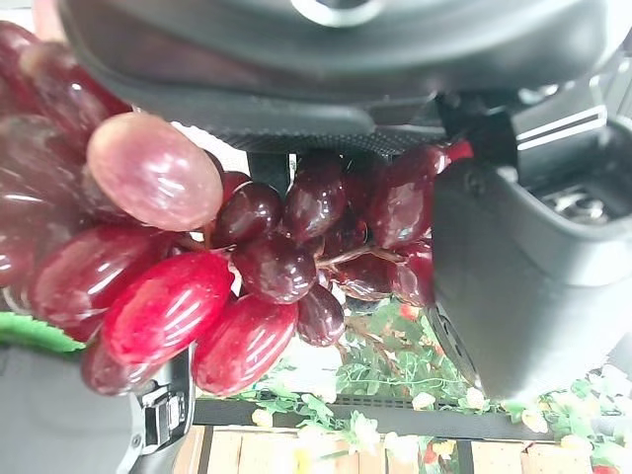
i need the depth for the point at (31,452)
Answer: 0.11 metres
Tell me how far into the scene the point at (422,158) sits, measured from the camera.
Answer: 0.07 metres
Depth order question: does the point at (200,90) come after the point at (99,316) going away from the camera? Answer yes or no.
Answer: no
